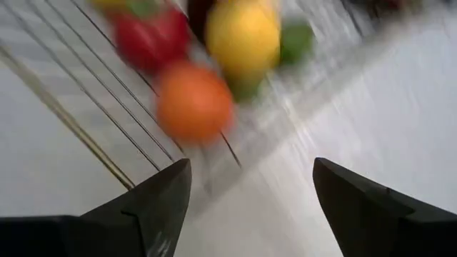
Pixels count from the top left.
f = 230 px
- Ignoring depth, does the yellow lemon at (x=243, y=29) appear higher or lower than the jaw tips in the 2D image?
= higher
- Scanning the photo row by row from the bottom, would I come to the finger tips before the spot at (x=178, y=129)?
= yes
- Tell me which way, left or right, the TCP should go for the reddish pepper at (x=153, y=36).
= left
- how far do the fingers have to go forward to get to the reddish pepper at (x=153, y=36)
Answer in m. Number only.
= 0.119
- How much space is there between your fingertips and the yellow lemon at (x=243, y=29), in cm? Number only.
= 11.8
